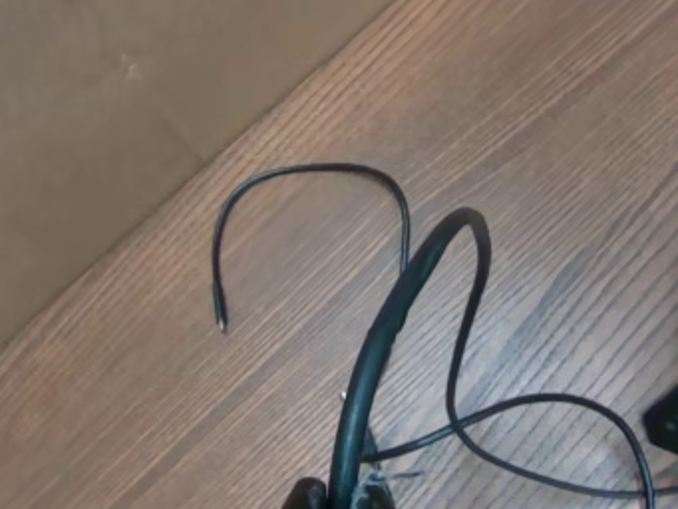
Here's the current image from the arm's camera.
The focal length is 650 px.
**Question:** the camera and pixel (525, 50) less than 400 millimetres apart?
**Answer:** No.

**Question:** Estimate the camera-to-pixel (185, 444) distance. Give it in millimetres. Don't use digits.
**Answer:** Four hundred thirty-six millimetres.

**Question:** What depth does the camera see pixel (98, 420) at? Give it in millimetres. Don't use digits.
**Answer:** Four hundred fifty-eight millimetres.

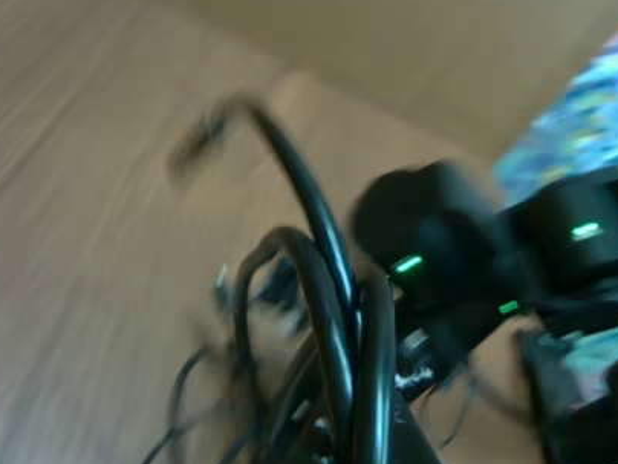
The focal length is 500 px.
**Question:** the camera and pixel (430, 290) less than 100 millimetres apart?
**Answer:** No.

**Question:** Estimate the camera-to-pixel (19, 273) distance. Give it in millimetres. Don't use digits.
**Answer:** Four hundred fourteen millimetres.

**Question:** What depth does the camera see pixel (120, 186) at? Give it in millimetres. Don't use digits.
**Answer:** Five hundred ten millimetres.

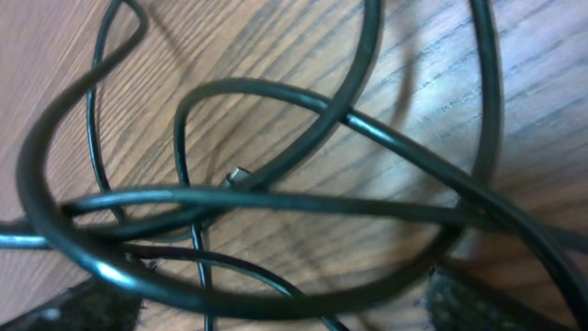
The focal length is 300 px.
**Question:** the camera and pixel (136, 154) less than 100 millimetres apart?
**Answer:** No.

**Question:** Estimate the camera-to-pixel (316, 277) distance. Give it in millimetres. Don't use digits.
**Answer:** One hundred twenty-two millimetres.

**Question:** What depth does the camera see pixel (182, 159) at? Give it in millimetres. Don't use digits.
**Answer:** One hundred sixty millimetres.

